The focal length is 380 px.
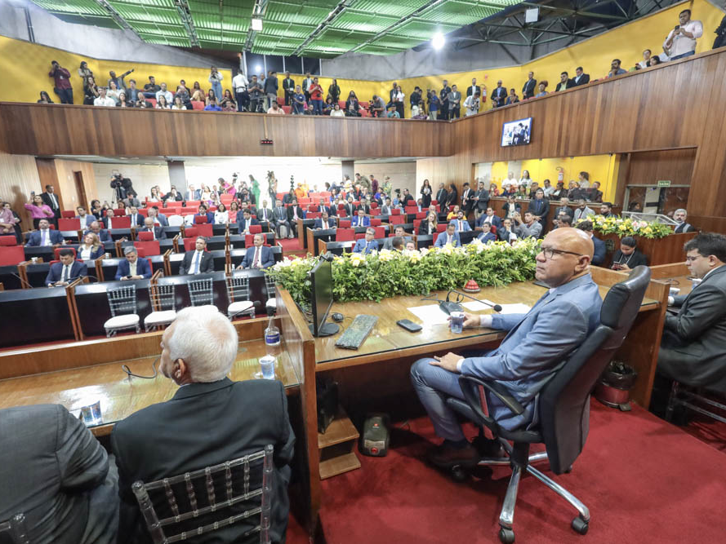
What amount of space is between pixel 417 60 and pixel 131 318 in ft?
52.9

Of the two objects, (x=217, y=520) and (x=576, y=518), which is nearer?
(x=217, y=520)

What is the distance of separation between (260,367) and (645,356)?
2695 mm

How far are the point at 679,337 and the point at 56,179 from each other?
44.4 feet

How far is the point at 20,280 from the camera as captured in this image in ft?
17.6

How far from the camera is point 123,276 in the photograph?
17.6 ft

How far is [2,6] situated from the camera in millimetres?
10535

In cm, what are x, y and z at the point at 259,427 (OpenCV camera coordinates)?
(-35, 52, 128)

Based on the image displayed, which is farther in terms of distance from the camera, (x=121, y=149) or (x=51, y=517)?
(x=121, y=149)

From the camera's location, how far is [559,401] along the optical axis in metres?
1.62

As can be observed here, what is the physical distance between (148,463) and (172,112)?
37.0 feet

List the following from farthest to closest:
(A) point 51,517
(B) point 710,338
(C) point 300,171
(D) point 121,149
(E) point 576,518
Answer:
(C) point 300,171 > (D) point 121,149 > (B) point 710,338 > (E) point 576,518 > (A) point 51,517

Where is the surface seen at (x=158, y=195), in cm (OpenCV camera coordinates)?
(-651, -244, 1228)

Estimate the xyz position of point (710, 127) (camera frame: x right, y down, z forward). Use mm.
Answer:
(5925, -2466, 6393)

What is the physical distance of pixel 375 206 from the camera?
1268 centimetres

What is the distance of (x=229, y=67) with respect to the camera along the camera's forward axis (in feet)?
54.0

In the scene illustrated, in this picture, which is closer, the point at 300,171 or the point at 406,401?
the point at 406,401

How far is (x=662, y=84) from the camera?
7.02 metres

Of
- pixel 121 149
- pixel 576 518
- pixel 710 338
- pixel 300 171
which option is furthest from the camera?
pixel 300 171

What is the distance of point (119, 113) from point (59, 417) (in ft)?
36.7

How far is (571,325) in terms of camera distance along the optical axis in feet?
5.36

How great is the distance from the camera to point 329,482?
2.24m

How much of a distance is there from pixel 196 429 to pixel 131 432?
177mm
